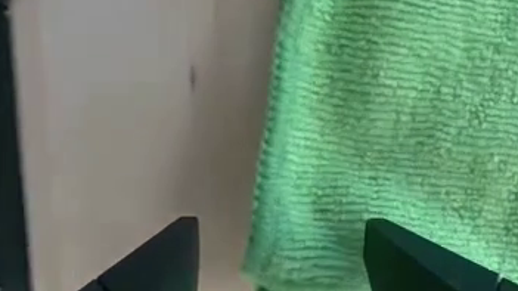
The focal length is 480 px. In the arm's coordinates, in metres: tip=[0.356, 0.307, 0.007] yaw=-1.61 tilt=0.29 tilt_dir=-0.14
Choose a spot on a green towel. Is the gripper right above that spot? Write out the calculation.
Green towel: at (496, 93)
Where the gripper would land: (295, 237)
Error right in the picture ~ 0.051 m
Error up in the picture ~ 0.033 m
Picture right, in the arm's axes = (cos(yaw), sin(yaw)) = (cos(-1.61), sin(-1.61)) = (-0.039, -0.999)
Picture up, in the arm's axes = (-sin(yaw), cos(yaw)) = (0.999, -0.039)
Move = error right * picture right + error up * picture up = 0.051 * (-0.039, -0.999) + 0.033 * (0.999, -0.039) = (0.031, -0.052) m
Target = tip + move = (0.356, 0.307) + (0.031, -0.052) = (0.387, 0.255) m
Distance to move = sqrt(0.031**2 + (-0.052)**2) = 0.061 m
Lined up (within 0.02 m)? 0.061 >= 0.02, so no
